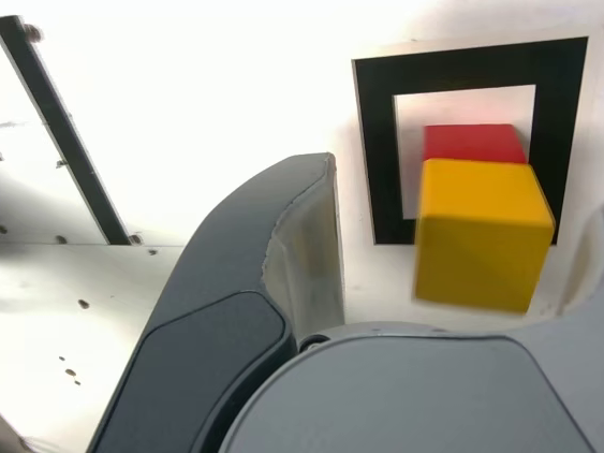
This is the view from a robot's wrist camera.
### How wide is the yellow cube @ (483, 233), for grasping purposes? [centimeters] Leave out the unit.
4.1

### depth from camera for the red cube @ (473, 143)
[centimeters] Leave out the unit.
18.0

